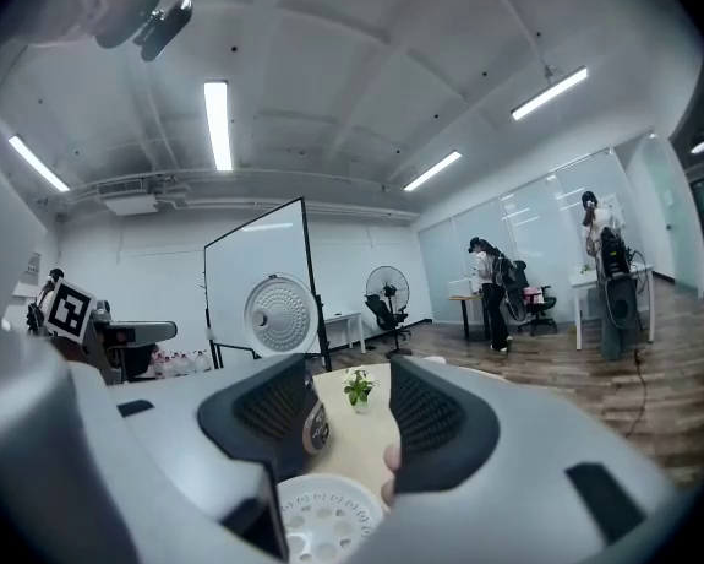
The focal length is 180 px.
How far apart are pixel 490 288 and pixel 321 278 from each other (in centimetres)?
275.2

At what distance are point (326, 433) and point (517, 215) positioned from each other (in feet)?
12.893

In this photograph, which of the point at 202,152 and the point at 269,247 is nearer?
the point at 269,247

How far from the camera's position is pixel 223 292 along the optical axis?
127.8 centimetres

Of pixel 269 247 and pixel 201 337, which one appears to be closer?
pixel 269 247

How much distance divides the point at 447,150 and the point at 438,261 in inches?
97.19

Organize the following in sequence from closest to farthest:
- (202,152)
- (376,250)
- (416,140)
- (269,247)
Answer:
1. (269,247)
2. (202,152)
3. (416,140)
4. (376,250)

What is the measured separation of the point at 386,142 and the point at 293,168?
1938 mm

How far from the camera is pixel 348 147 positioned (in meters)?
2.981

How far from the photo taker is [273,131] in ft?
7.444

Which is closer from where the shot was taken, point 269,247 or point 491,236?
point 269,247

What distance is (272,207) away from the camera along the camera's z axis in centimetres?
290.1

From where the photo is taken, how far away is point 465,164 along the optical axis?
3082 millimetres

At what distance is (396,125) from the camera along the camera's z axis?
99.57 inches

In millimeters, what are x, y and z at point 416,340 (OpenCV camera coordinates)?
(1220, 1109, 3346)

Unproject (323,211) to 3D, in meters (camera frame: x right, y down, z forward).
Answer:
(-0.534, -1.332, 3.318)

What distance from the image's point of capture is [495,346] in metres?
2.125

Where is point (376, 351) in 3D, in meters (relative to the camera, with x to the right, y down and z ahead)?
(0.430, 1.221, 3.166)

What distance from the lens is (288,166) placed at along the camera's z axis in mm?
3186

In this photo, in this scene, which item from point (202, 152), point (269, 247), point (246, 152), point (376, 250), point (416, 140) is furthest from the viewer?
point (376, 250)

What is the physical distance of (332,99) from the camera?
191.3 centimetres

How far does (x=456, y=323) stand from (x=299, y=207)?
13.628 feet

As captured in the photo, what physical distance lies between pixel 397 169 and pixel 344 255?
7.254ft
